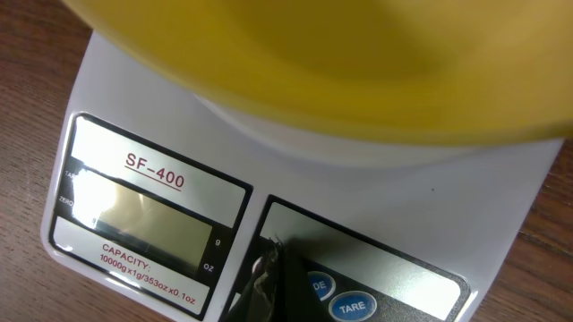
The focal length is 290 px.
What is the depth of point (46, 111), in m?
0.128
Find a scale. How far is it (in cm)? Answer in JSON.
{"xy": [175, 195], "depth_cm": 10.0}
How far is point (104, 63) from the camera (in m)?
0.099
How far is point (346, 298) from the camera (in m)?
0.095
